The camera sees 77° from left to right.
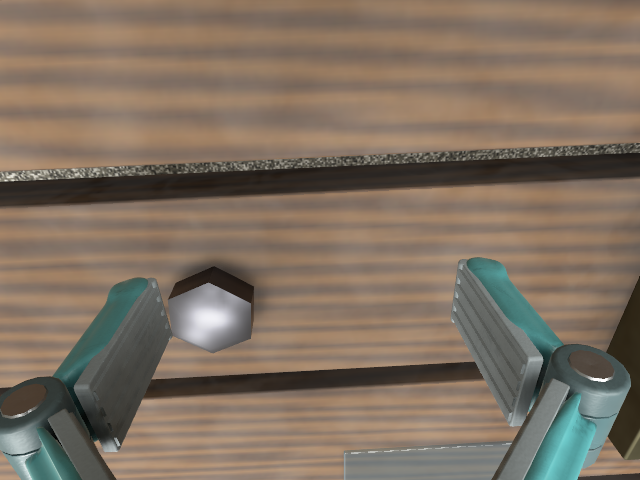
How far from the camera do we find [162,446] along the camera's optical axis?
30.7cm

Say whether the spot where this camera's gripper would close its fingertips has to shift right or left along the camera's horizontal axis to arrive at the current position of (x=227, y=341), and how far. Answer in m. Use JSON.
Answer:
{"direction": "left", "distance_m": 0.049}

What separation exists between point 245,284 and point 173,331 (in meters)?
0.05

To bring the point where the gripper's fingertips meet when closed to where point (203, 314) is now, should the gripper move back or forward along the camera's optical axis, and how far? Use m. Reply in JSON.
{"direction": "forward", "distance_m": 0.082}

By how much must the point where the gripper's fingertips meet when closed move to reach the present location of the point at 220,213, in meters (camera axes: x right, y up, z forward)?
(-0.049, 0.033, 0.077)

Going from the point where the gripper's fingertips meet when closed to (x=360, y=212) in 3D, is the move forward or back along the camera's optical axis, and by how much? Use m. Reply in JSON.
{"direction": "forward", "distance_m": 0.080}

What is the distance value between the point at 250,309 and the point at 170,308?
44 mm

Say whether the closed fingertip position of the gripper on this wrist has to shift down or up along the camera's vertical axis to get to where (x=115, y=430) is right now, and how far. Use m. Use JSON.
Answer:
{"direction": "down", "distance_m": 0.028}

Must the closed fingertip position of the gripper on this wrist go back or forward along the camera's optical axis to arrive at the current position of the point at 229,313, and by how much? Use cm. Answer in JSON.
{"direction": "forward", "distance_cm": 8.3}

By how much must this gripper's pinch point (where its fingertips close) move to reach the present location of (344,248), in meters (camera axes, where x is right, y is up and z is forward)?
(0.017, 0.014, 0.091)

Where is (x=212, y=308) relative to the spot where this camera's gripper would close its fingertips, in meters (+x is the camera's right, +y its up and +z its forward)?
(-0.054, -0.018, 0.081)

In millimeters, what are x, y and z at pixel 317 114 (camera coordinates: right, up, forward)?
(-1, 59, 189)

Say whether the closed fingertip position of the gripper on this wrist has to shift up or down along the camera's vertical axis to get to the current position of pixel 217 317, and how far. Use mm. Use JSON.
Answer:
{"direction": "down", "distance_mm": 23}

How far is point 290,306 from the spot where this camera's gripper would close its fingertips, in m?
0.11

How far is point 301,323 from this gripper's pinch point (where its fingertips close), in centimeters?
12.2

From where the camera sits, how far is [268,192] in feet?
0.69

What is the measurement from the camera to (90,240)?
21.7cm

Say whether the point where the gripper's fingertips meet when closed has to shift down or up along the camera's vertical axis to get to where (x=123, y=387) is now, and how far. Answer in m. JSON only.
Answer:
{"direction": "down", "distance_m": 0.020}

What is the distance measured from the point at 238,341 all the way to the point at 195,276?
0.147ft

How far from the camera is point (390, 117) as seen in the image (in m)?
0.19
